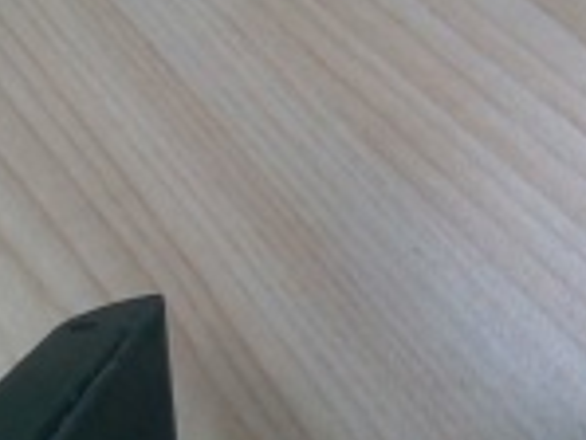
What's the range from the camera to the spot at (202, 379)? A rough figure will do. Approximately 0.12 m.
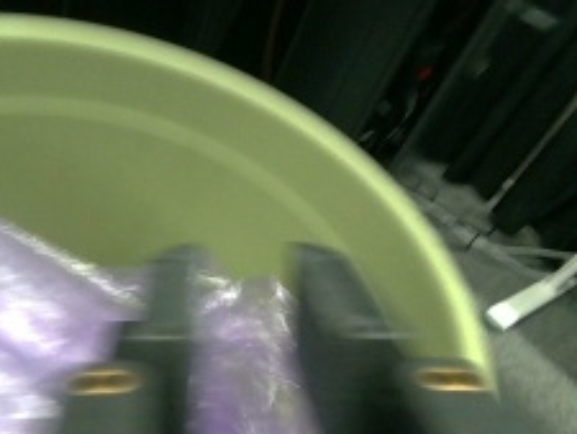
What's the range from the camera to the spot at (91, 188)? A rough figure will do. Approximately 0.24 m.
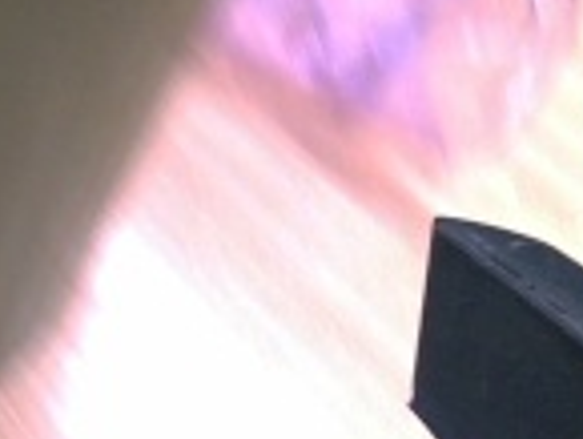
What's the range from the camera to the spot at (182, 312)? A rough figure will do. Approximately 0.30 m.
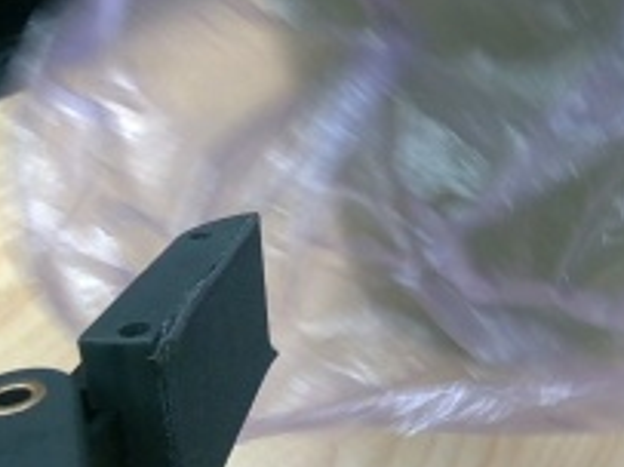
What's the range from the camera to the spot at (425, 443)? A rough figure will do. Approximately 0.22 m.
